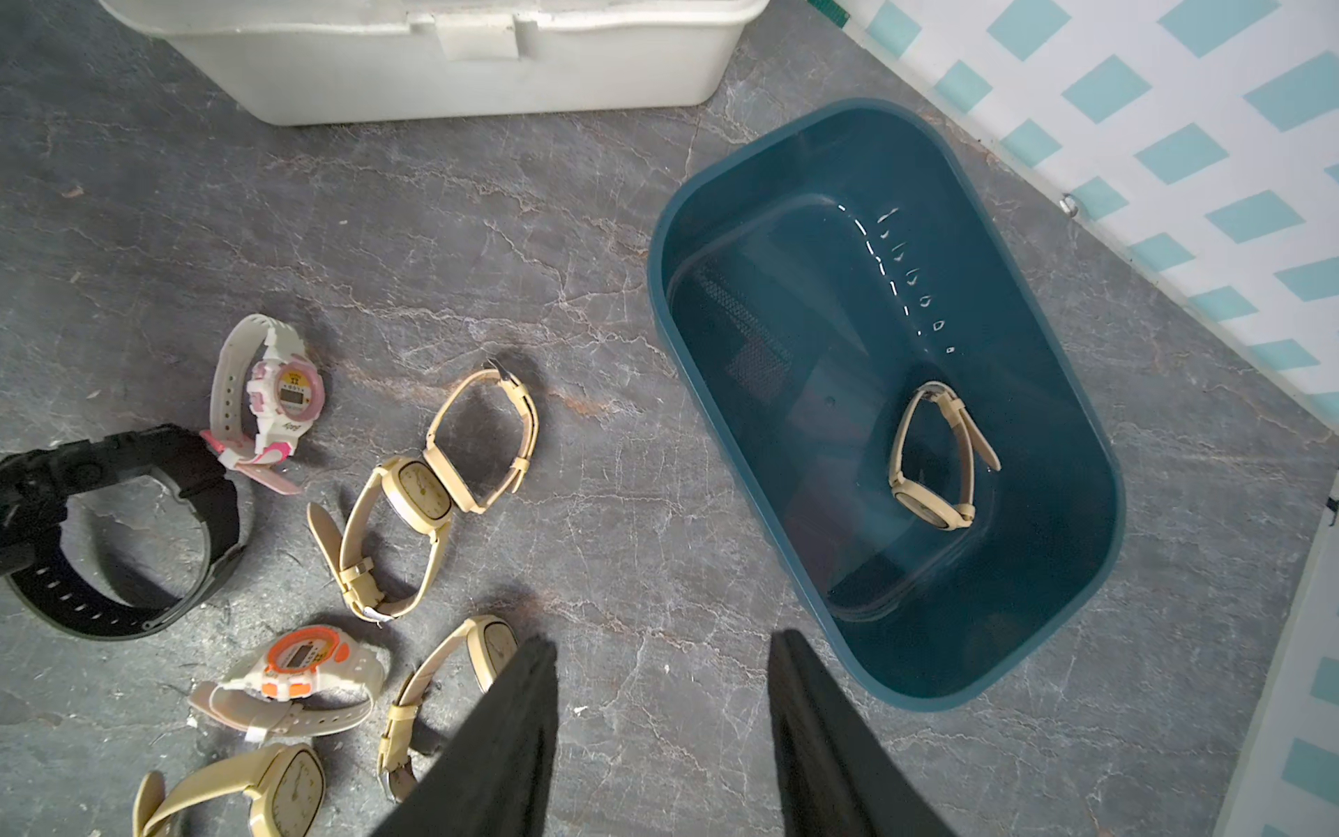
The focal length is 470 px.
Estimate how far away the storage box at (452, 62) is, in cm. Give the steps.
Real span ≈ 23.7 cm
Endpoints: (193, 62), (726, 62)
Span in pixels = 726 − 193 = 533 px
Distance = focal length × real span / span in pixels = 470 × 23.7 / 533 = 20.9 cm
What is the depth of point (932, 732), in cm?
26.7
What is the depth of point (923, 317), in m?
0.275
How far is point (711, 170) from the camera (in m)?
0.203
